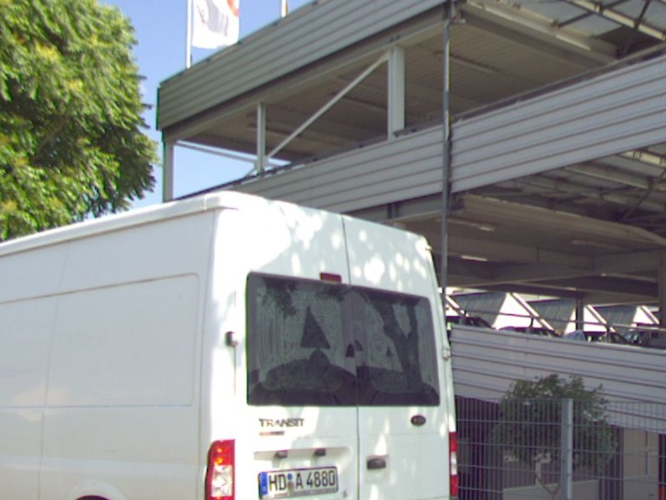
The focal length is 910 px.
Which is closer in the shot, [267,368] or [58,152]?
[267,368]

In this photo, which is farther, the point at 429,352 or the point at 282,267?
the point at 429,352

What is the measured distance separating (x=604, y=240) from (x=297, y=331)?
16.2 metres

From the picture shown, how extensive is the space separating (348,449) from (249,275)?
1028 mm

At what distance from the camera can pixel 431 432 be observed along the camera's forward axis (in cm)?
518

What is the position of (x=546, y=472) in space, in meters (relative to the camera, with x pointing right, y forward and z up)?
(1.80, 7.40, -1.81)

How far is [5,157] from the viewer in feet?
65.7

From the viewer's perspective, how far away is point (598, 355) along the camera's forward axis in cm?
1233

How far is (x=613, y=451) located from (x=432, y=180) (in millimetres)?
7546

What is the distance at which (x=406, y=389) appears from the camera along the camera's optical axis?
198 inches

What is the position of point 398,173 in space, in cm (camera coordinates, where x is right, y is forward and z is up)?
(116, 1572, 125)

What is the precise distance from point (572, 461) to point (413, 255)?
289cm

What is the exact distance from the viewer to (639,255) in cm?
2114

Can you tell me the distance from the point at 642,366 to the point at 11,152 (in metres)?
14.1

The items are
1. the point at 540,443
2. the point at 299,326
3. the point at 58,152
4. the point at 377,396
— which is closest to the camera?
the point at 299,326

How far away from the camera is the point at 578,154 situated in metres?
12.5

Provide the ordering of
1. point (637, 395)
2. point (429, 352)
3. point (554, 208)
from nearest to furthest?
point (429, 352)
point (637, 395)
point (554, 208)

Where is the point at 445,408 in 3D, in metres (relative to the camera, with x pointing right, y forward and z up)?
(0.68, 5.31, -0.92)

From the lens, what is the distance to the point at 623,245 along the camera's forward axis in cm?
2019

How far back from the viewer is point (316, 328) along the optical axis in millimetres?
4653

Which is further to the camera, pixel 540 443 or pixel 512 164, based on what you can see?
pixel 512 164

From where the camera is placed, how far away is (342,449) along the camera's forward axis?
4.67m

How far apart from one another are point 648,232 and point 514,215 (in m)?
3.22
